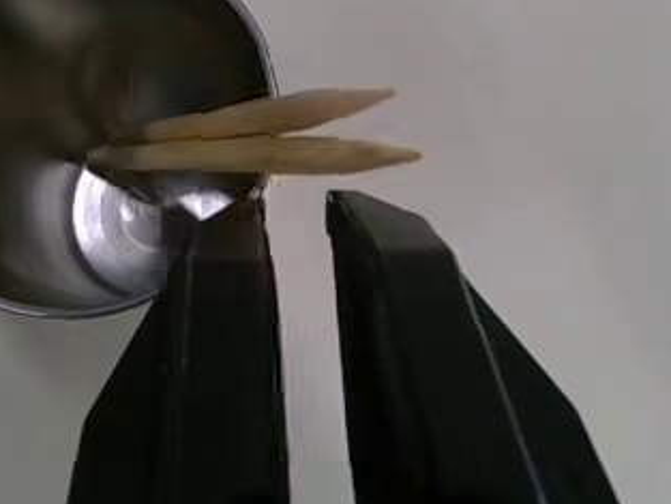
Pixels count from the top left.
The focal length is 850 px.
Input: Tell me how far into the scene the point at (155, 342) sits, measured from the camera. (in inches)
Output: 2.8
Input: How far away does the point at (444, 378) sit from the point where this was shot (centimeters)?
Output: 6.7
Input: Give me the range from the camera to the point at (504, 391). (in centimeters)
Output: 6.8
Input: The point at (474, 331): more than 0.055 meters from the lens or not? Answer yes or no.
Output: Yes
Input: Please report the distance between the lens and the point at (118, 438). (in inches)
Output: 2.5
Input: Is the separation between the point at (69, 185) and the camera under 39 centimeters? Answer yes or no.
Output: Yes
